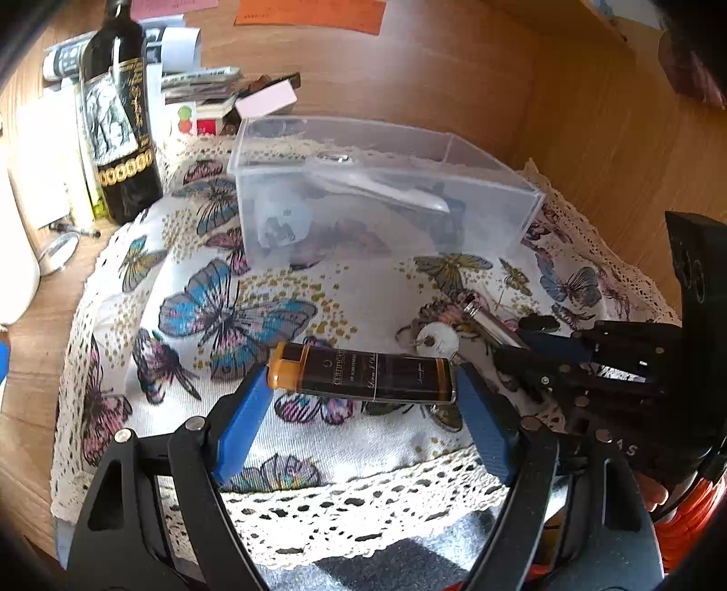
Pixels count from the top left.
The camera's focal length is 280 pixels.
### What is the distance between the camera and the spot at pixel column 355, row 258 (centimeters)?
20 cm.

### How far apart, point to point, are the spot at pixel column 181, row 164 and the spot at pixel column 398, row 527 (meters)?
0.37 m.

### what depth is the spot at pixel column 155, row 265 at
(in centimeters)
16 cm.

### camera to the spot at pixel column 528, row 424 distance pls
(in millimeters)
68 mm.

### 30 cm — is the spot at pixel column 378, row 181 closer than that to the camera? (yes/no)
Yes.

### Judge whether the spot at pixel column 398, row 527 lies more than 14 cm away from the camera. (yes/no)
No.

